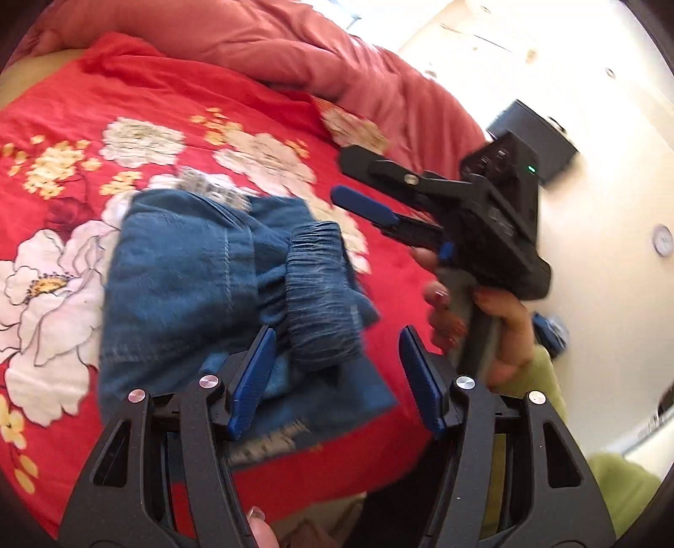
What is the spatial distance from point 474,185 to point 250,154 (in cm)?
31.6

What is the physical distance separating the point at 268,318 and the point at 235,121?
36.9 centimetres

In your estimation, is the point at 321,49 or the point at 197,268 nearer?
the point at 197,268

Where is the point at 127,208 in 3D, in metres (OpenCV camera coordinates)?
(-0.173, -0.051, 0.160)

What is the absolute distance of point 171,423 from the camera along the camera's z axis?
0.059m

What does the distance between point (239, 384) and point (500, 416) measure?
87 millimetres

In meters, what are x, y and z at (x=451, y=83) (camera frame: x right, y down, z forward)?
(1.269, -2.053, 2.112)

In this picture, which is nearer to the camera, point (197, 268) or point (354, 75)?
point (197, 268)

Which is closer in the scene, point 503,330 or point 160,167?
point 503,330

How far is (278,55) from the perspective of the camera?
1.299ft

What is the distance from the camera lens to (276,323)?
0.151 metres

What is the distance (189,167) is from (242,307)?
201 millimetres

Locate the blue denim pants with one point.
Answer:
(198, 291)

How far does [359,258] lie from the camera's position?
335 mm

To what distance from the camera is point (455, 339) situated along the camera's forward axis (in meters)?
0.165

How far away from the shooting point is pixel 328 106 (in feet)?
1.631

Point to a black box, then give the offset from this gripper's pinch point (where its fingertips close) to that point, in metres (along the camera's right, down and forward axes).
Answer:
[535, 143], offset (1.631, -1.061, 1.337)

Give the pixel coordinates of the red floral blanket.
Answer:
(84,106)

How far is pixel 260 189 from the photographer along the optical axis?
0.967 ft

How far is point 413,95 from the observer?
0.568m
